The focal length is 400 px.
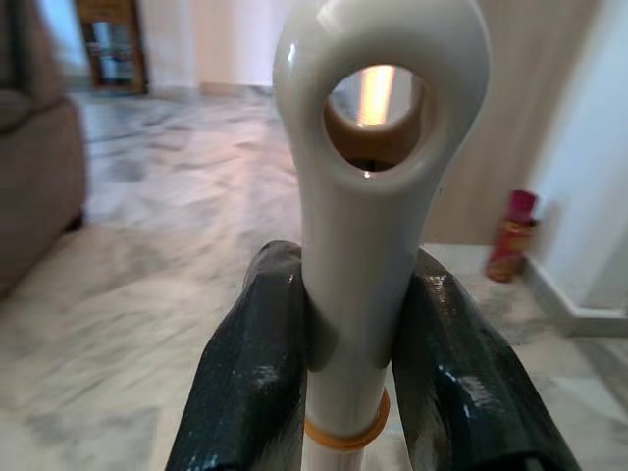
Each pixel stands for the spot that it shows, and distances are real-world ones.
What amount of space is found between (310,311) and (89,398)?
1047mm

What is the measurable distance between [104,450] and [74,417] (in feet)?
0.368

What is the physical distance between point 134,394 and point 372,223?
40.60 inches

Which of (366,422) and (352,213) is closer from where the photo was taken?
(352,213)

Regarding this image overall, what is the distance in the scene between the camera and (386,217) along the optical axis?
0.062 m

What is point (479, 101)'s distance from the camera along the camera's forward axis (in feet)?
0.240

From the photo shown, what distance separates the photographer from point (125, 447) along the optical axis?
842 millimetres

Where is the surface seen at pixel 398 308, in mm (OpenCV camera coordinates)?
(16, 14, 78)

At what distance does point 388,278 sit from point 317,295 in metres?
0.013

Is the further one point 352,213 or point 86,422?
point 86,422

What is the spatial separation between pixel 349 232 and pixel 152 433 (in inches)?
38.57

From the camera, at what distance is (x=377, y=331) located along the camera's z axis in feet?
0.255

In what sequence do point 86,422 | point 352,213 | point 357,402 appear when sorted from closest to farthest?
point 352,213 → point 357,402 → point 86,422

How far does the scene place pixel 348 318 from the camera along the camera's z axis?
7.3cm

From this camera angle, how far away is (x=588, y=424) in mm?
923

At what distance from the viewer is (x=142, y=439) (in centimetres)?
85.3

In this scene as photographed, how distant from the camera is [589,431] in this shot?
0.911 meters

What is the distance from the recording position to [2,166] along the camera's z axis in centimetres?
91.6

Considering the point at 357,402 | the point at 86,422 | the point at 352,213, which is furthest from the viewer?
the point at 86,422

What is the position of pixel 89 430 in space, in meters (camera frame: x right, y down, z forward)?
(-0.496, 0.425, 0.862)

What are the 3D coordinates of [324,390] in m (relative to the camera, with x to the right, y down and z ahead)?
(0.001, 0.034, 0.088)

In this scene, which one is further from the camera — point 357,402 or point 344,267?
point 357,402

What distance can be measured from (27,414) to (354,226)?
3.651 feet
